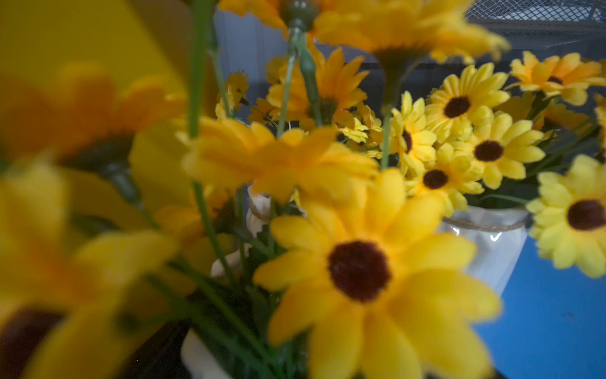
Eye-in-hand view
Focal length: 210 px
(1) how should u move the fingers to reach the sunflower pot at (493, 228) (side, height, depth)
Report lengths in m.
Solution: I can touch the sunflower pot at (493, 228) with my fingertips by moving 0.129 m to the right, 0.001 m up and 0.054 m forward.
